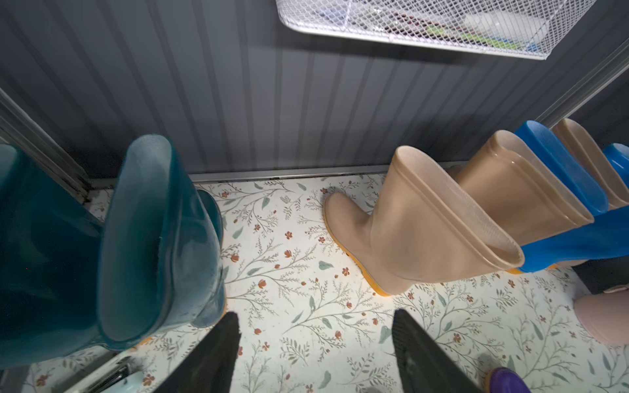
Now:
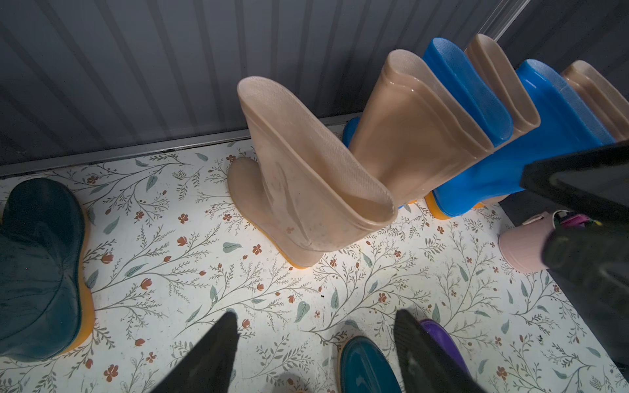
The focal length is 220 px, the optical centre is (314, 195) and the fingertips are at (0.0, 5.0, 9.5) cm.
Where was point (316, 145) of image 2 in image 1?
[448, 199]
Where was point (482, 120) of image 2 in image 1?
[579, 193]
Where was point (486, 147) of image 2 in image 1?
[587, 217]
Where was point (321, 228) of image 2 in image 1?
[442, 260]
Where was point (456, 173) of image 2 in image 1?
[552, 234]
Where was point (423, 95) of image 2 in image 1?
[523, 167]
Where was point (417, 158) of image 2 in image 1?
[513, 217]
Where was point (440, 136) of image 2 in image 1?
[539, 202]
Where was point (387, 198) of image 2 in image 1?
[512, 247]
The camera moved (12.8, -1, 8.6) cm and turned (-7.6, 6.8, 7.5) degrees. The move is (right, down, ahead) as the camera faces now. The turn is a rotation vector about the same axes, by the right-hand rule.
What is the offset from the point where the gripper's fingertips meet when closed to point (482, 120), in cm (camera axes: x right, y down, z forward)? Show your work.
In image 1: (579, 193)
Lens distortion: small
With the camera's turn undone = (579, 193) rotated by (7.6, -6.8, -7.5) degrees = (523, 136)
Parallax in x = 523 - 482 = 41 px
Pixels from centre = 523 - 314 = 209 px
Depth = (focal length * move right - pixels from centre * move ahead) / parallax = (220 * 12.8 - 209 * 8.6) / 41 = (2816 - 1797.4) / 41 = 1018.6 / 41 = 24.8 cm
Right of the camera: about 19.0 cm
Down from the camera: about -8.0 cm
From the fingertips = (right, down, depth) - fingertips = (19.0, -8.0, 24.8) - (0.0, 5.0, 9.5) = (19.0, -13.0, 15.3) cm
Between the fingers? no
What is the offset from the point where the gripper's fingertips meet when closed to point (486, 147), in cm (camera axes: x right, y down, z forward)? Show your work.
In image 1: (587, 217)
Lens distortion: small
With the camera's turn undone = (587, 217) rotated by (7.6, -6.8, -7.5) degrees = (529, 157)
Parallax in x = 529 - 486 = 43 px
Pixels from centre = 529 - 314 = 215 px
Depth = (focal length * move right - pixels from centre * move ahead) / parallax = (220 * 12.8 - 215 * 8.6) / 43 = (2816 - 1849) / 43 = 967 / 43 = 22.5 cm
Right of the camera: about 17.7 cm
Down from the camera: about -4.7 cm
From the fingertips = (right, down, depth) - fingertips = (17.7, -4.7, 22.5) - (0.0, 5.0, 9.5) = (17.7, -9.7, 13.0) cm
Between the fingers? no
